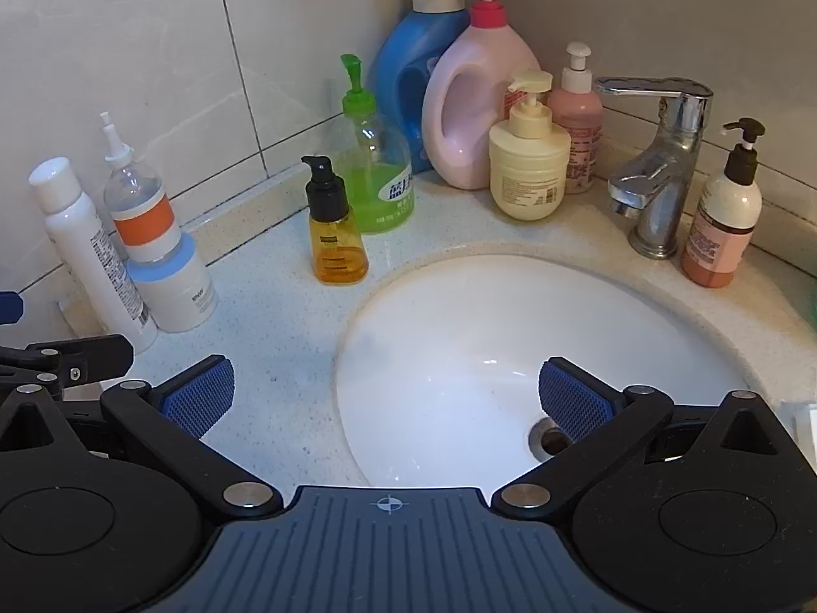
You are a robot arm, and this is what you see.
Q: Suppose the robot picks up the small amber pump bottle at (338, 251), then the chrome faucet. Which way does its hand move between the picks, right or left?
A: Right
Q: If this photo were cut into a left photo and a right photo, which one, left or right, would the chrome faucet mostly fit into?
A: Right
